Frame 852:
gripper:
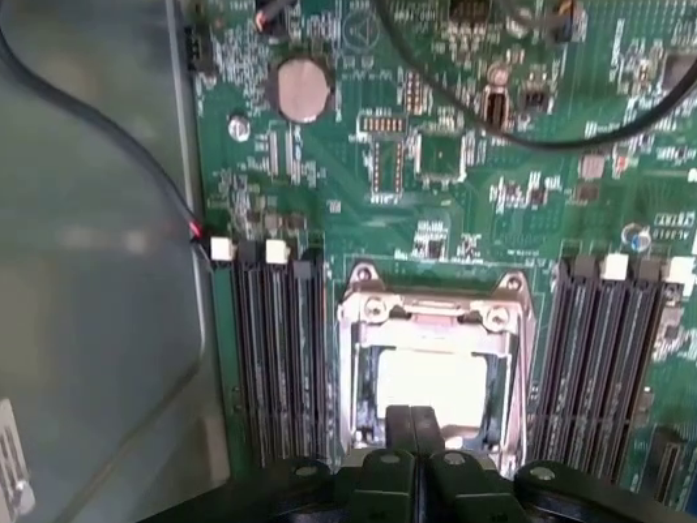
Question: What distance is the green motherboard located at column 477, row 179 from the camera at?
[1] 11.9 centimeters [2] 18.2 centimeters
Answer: [2] 18.2 centimeters

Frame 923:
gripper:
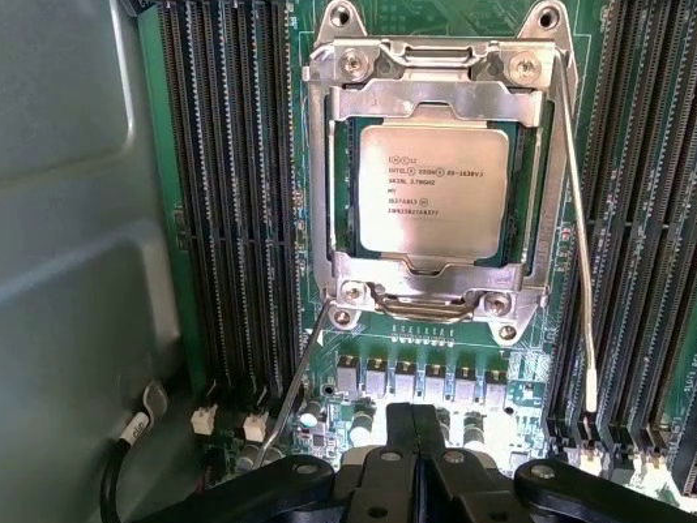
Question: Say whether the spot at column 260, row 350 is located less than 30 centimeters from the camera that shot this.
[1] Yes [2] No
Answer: [1] Yes

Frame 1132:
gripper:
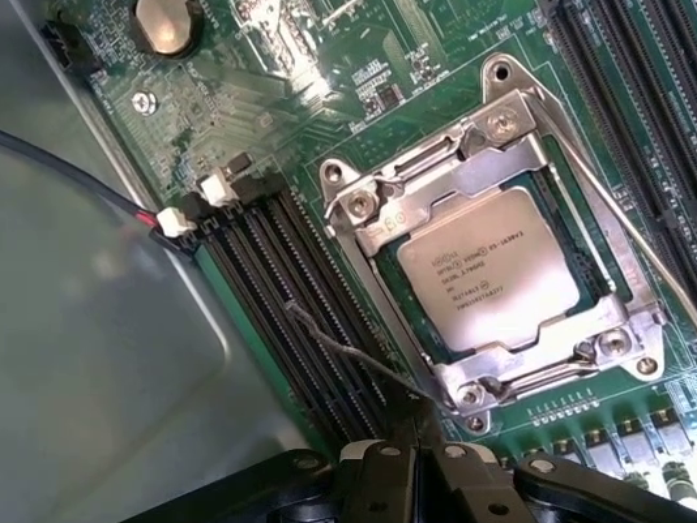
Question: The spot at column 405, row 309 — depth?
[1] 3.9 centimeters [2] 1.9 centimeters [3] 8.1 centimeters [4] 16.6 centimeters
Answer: [4] 16.6 centimeters

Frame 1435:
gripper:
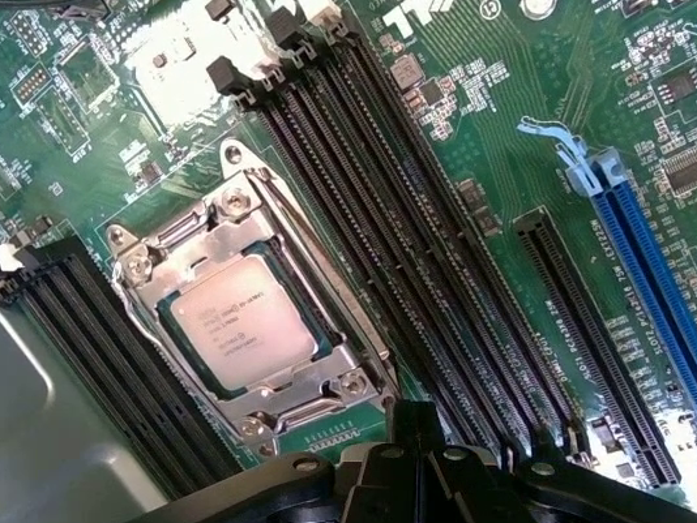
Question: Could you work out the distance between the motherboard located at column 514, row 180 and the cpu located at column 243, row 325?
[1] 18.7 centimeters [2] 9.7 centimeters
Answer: [2] 9.7 centimeters

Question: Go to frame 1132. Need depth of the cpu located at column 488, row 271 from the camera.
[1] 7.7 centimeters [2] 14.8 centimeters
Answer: [2] 14.8 centimeters

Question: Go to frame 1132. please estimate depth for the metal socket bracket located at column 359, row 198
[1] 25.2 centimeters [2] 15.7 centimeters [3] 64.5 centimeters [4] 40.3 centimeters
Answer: [2] 15.7 centimeters

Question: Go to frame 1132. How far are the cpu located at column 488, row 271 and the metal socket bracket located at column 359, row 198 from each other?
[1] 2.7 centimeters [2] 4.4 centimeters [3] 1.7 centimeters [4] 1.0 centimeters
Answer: [2] 4.4 centimeters

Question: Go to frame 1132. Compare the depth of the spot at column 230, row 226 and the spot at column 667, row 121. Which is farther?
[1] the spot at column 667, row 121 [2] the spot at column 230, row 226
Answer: [2] the spot at column 230, row 226

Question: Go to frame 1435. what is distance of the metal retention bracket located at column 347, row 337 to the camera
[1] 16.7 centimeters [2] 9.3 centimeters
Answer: [1] 16.7 centimeters

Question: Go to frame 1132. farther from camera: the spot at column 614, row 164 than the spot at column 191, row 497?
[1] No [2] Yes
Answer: [2] Yes

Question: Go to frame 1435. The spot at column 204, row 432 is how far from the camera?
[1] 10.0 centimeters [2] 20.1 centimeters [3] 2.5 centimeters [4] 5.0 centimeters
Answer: [2] 20.1 centimeters

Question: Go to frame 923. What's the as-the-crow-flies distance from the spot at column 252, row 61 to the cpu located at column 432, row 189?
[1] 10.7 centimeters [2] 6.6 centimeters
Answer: [2] 6.6 centimeters

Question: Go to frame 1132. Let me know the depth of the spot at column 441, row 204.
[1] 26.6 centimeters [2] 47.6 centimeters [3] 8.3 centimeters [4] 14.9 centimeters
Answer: [4] 14.9 centimeters

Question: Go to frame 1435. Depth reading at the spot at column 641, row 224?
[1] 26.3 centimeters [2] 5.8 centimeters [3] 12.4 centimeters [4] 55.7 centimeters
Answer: [3] 12.4 centimeters

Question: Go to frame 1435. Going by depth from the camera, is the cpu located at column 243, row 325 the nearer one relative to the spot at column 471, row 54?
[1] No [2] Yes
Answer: [1] No

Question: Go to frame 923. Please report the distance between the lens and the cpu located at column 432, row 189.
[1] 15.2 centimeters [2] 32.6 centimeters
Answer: [1] 15.2 centimeters

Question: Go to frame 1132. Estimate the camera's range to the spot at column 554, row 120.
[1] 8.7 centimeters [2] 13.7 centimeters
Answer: [2] 13.7 centimeters

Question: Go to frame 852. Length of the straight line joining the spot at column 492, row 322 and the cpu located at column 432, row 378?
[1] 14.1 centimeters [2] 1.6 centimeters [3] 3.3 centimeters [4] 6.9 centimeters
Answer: [3] 3.3 centimeters

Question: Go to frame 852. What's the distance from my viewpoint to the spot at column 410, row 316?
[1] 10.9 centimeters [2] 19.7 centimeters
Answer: [2] 19.7 centimeters

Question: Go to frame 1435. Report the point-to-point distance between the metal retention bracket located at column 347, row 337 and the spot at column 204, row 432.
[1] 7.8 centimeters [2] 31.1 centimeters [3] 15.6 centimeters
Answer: [1] 7.8 centimeters

